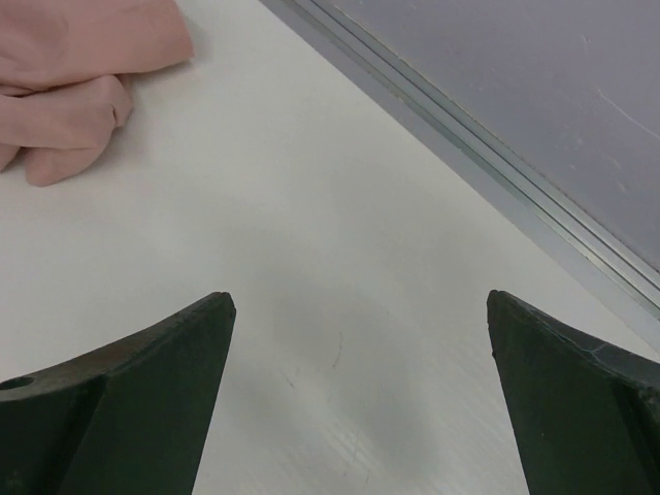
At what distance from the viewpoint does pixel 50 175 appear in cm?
25.3

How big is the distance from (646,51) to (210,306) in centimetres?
26.1

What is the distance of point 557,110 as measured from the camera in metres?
0.292

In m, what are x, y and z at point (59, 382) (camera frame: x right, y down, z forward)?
(-0.046, 0.023, 0.079)

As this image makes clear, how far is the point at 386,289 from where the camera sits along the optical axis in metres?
0.243

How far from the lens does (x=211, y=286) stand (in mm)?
238

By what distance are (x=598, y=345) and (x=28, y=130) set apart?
0.250m

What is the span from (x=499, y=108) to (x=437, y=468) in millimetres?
253

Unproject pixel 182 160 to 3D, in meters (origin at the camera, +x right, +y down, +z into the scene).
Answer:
(-0.087, -0.051, 0.269)

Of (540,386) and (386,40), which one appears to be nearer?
(540,386)

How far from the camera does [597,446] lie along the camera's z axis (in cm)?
7.7

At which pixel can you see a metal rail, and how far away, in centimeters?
[504, 175], 31.1 centimeters

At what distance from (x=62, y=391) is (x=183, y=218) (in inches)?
7.46

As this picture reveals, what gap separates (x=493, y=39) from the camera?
0.297 metres

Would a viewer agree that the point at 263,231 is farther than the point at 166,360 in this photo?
Yes

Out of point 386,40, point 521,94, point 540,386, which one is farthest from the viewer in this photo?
point 386,40

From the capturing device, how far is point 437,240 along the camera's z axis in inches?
10.16

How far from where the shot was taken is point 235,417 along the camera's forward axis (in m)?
0.213
